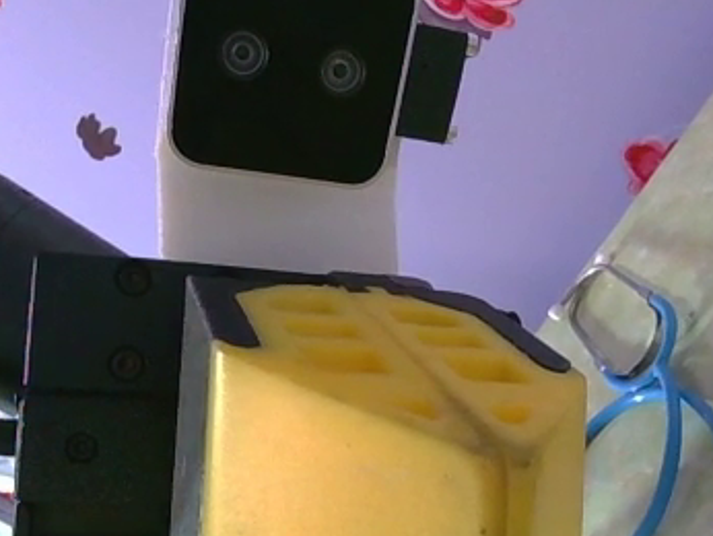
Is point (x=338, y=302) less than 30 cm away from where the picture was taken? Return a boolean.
true
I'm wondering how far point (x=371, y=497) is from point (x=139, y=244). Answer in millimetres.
687 mm
